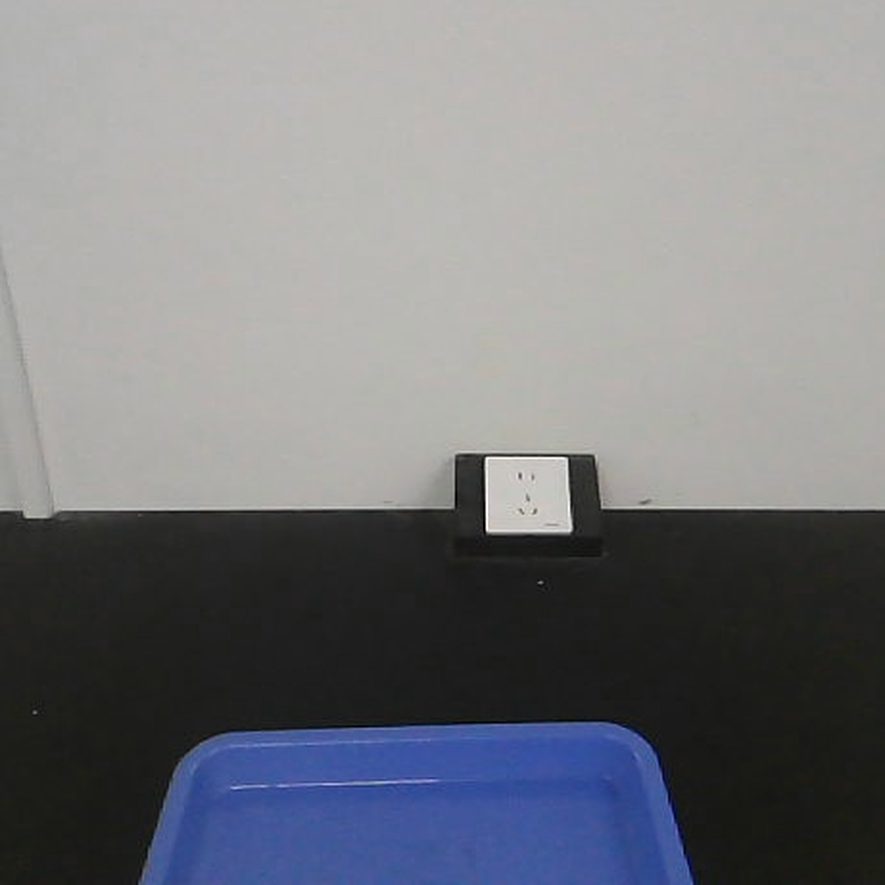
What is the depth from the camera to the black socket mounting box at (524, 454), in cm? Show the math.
Real span ≈ 14.5 cm
Edges: (454, 455), (594, 452)
Apparent span = √((594 − 454)² + (455 − 452)²) = 140 px
Focal length ≈ 940 px
Depth = focal length × real span ÷ apparent span = 940 × 14.5 ÷ 140 = 97.4 cm
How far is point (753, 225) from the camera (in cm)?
88.8
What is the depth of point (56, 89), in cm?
83.1
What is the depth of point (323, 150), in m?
0.852
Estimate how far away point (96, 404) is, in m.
0.961
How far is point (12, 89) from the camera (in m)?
0.828
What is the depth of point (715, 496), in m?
1.002
